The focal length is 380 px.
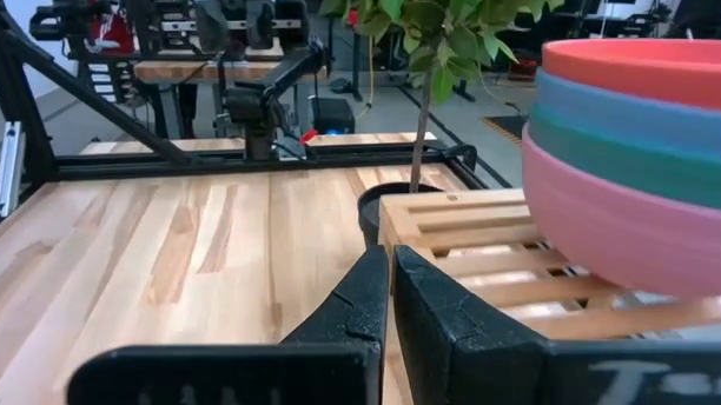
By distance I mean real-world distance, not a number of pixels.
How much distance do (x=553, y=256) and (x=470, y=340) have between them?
0.212 m

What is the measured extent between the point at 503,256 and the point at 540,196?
0.147 feet

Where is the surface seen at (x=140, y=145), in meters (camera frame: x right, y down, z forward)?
(-0.478, -0.124, 0.829)

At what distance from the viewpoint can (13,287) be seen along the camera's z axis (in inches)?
17.21

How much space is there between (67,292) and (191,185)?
0.282m

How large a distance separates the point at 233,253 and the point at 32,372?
227 millimetres

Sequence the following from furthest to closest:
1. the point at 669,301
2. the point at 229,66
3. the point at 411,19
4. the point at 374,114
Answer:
the point at 374,114 → the point at 229,66 → the point at 411,19 → the point at 669,301

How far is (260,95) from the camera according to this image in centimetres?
65.3

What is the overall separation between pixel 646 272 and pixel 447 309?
16.4 centimetres

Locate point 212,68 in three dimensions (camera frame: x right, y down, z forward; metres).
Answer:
(-0.659, -0.596, 1.701)

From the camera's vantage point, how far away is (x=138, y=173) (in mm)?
696

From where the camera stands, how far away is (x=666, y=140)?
0.157 meters

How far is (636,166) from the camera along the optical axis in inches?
6.54

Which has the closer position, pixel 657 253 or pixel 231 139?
pixel 657 253

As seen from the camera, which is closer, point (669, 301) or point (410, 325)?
point (410, 325)

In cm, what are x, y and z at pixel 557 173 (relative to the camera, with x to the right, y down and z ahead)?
(10.4, -1.5, 20.2)

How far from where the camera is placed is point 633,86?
0.164 m

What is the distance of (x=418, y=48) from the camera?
0.333 metres

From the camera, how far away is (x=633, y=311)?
7.98 inches

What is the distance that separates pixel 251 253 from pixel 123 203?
271 millimetres

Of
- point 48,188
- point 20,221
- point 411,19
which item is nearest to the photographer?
point 411,19

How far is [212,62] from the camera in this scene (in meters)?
1.710
